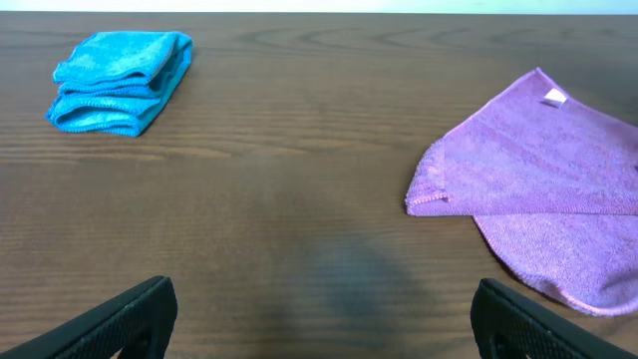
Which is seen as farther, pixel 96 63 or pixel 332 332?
pixel 96 63

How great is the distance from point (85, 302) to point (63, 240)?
0.060 m

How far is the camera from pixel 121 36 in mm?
378

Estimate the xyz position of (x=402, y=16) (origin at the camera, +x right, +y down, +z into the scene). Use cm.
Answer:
(13.9, -28.4, 55.8)

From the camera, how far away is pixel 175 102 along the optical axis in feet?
1.193

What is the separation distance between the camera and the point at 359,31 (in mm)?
510

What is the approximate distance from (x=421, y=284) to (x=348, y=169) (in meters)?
0.122

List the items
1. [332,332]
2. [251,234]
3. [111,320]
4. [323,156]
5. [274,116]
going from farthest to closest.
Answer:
[274,116], [323,156], [251,234], [332,332], [111,320]

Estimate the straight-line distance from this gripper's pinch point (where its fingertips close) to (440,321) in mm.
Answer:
157

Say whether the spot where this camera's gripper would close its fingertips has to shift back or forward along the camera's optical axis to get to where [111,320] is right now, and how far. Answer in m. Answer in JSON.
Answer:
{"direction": "back", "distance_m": 0.027}

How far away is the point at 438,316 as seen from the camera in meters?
0.219

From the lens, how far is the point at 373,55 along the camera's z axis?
459 mm

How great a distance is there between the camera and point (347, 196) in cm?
28.4

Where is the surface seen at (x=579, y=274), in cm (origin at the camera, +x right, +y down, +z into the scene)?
(19.4, 7.1, 24.2)

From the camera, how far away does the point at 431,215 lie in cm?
27.0

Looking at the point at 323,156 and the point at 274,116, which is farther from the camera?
the point at 274,116

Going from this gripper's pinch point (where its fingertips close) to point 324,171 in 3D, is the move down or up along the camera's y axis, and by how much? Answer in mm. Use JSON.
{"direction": "up", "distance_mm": 42}

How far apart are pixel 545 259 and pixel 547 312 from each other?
0.718ft

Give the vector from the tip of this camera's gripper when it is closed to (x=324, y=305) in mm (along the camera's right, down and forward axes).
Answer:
(2, 52, 125)

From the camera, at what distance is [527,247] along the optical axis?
0.256 metres

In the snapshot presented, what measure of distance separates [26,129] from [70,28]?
24.1 cm

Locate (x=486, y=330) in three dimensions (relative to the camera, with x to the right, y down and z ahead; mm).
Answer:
(45, 41, 88)

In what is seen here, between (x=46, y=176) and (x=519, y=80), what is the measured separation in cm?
52.4

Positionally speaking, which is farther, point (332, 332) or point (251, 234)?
point (251, 234)

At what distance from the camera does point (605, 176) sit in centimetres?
31.4

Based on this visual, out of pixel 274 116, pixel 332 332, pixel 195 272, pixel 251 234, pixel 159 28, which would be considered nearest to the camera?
pixel 332 332

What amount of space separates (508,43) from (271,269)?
0.513m
